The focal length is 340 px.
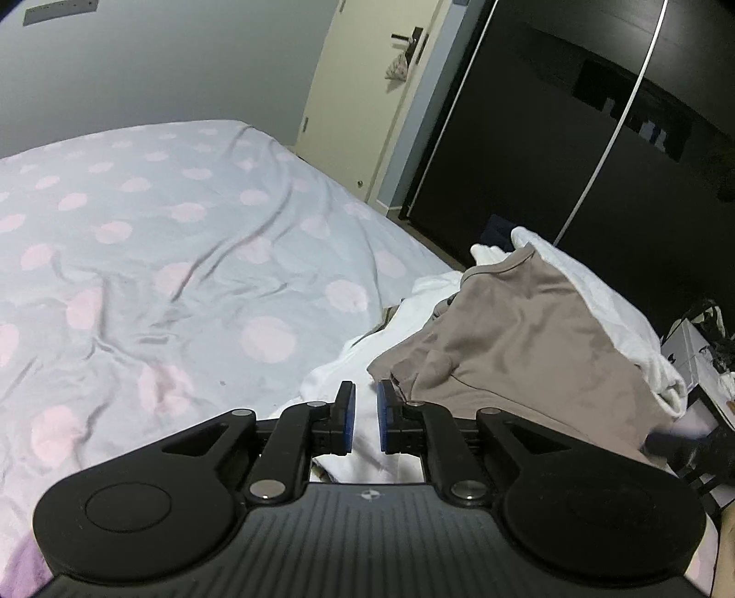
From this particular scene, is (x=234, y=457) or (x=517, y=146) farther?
(x=517, y=146)

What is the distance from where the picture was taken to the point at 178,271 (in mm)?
430

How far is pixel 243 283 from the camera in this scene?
45.8 cm

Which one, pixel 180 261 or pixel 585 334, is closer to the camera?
pixel 585 334

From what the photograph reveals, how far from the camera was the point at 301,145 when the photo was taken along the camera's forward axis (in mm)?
2095

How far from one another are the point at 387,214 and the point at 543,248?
149.4cm

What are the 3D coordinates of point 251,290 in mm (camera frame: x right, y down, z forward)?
(-165, -24, 453)

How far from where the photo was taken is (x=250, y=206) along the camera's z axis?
0.618m

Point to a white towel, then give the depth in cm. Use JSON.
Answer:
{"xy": [611, 313], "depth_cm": 35.6}

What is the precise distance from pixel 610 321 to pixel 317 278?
1.357 ft

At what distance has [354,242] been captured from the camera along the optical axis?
0.634 meters

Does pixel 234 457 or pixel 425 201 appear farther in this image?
pixel 425 201

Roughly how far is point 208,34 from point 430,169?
1.392 m

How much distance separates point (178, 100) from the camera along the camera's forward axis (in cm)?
130.8

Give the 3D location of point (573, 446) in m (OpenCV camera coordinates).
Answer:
(0.049, 0.033, 0.067)

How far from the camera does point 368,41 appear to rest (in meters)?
1.473

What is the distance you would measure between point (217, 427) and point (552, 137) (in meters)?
1.566

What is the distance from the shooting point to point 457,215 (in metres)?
1.647
